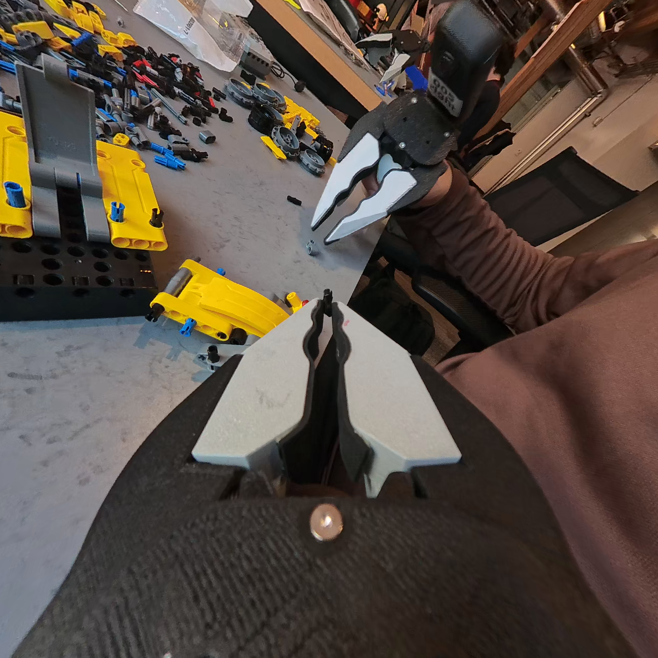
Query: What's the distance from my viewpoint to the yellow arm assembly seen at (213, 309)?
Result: around 14.5 cm
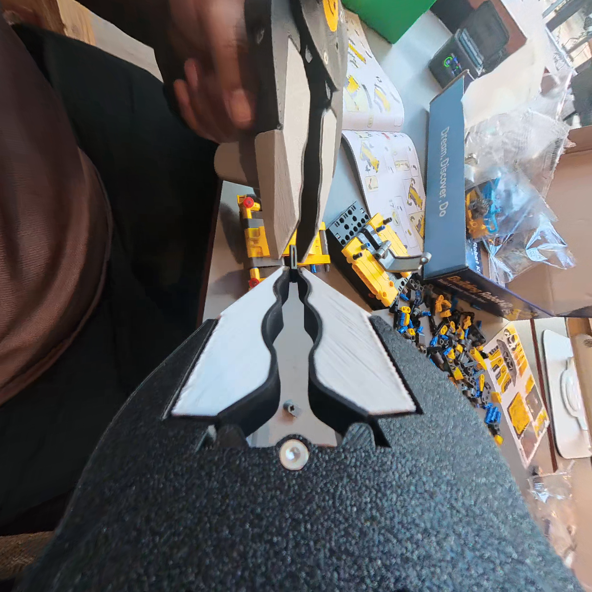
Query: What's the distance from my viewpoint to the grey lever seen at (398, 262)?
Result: around 24.8 cm
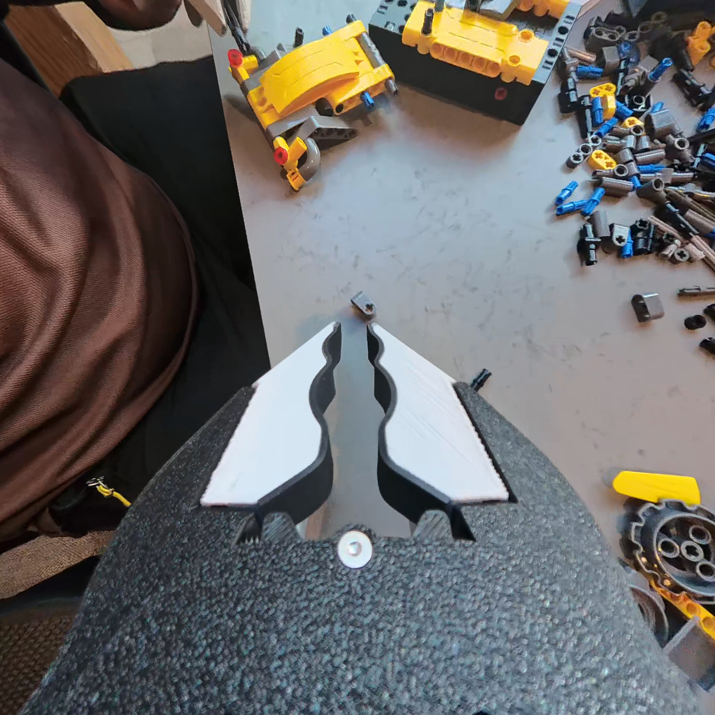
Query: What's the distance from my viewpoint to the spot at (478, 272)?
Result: around 17.0 cm
